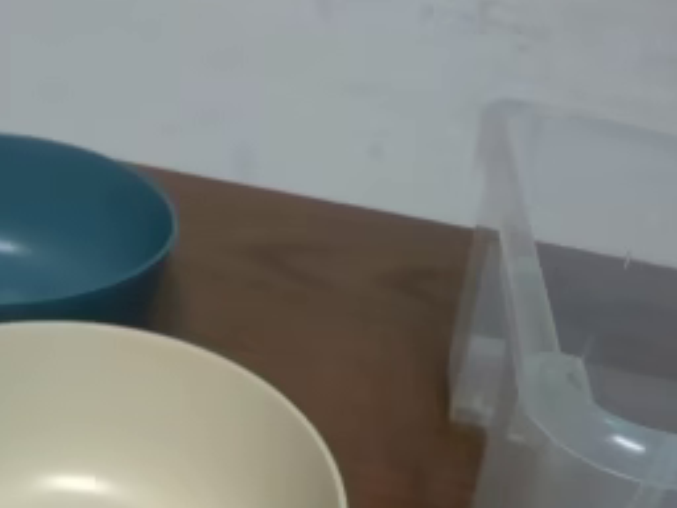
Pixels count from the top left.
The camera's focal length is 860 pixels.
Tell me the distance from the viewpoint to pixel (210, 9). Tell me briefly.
0.598 m from the camera.

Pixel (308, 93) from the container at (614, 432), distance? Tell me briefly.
I get 0.459 m.

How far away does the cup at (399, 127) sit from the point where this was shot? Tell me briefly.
This photo doesn't show any cup.

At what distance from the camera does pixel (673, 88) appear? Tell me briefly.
Pixel (673, 88) sits about 0.603 m away.

